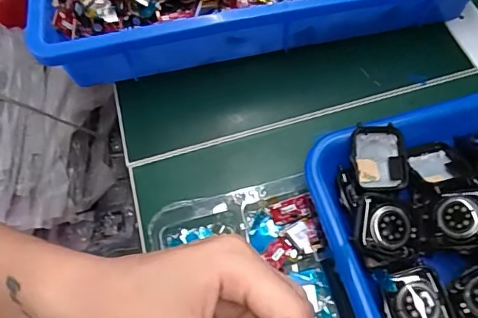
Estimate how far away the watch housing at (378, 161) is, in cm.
30.8
